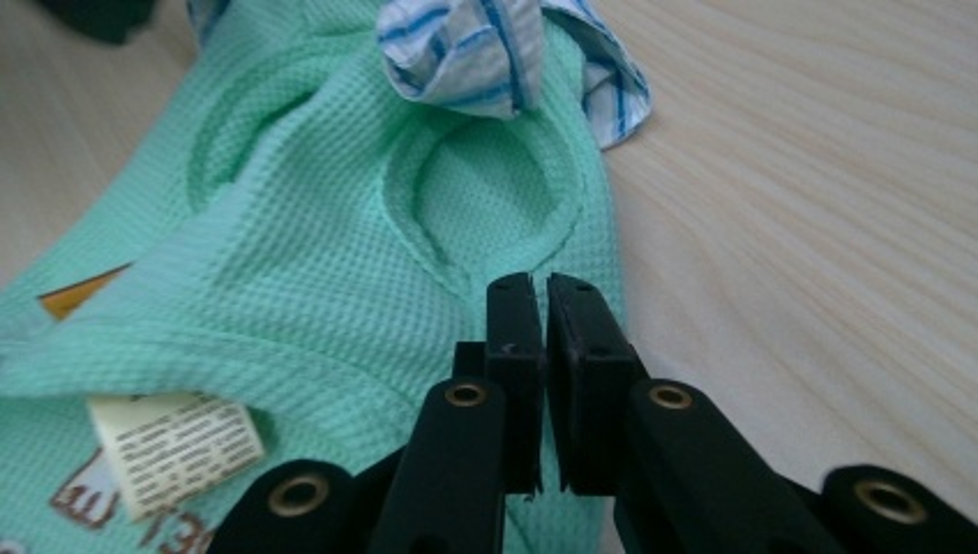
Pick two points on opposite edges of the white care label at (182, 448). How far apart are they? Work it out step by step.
Physical size ~ 1.8 cm
Edges: (163, 396), (199, 493)
Apparent size = sqrt((199 - 163)**2 + (493 - 396)**2) = 103 px
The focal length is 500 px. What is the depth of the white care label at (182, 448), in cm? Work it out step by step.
Distance from the camera = focal length * physical size / apparent size = 500 * 1.8 / 103 = 8.7 cm
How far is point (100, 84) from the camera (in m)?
0.18
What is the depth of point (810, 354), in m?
0.12
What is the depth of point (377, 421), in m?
0.09
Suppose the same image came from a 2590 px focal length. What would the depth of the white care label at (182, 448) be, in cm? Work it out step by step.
Distance from the camera = focal length * physical size / apparent size = 2590 * 1.8 / 103 = 45.3 cm
